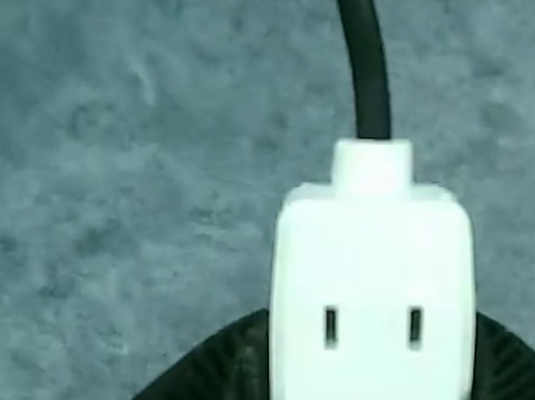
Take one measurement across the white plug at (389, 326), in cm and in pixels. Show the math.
Actual size ≈ 3.2 cm
Edges: (270, 324), (473, 329)
Size in pixels = √((473 − 270)² + (329 − 324)²) = 203 px
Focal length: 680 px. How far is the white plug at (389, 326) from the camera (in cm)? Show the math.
Distance from the camera = focal length × actual size / size in pixels = 680 × 3.2 / 203 = 10.7 cm
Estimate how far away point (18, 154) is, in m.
0.15
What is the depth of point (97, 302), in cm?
16.1
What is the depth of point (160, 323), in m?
0.16
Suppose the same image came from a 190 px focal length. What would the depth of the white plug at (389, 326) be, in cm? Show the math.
Distance from the camera = focal length × actual size / size in pixels = 190 × 3.2 / 203 = 3.0 cm
